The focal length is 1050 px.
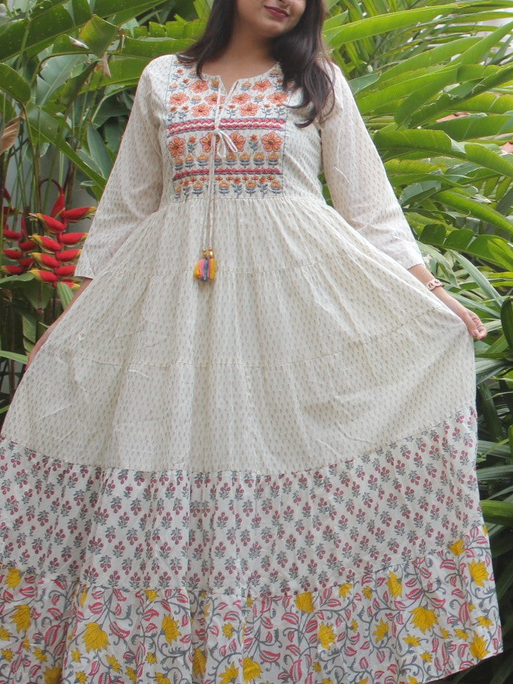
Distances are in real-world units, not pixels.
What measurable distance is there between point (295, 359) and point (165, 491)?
1.25ft

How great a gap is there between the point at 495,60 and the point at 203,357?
2.50m

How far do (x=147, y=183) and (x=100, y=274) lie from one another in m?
0.26

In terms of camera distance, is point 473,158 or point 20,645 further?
point 473,158

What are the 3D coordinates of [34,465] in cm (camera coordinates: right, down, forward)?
(-45, 25, 216)

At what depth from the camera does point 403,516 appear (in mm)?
2097

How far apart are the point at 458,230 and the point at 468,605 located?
4.71 ft

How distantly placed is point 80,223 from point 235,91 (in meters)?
2.18

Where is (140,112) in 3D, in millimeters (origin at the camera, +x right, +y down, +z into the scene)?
(-259, -515, 2353)

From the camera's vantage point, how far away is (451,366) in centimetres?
217

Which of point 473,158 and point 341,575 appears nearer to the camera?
point 341,575

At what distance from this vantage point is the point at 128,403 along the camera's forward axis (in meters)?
2.09

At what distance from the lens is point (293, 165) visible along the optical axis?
226 centimetres

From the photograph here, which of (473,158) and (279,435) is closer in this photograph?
(279,435)

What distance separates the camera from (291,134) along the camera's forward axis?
2246mm

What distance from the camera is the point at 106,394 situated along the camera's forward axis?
215cm

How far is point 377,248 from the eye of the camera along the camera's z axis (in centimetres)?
228

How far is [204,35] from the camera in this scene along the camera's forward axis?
2.40 m

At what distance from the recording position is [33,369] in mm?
2217

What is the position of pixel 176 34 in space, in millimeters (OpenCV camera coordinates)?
(-234, -899, 3063)

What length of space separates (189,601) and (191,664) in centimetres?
11
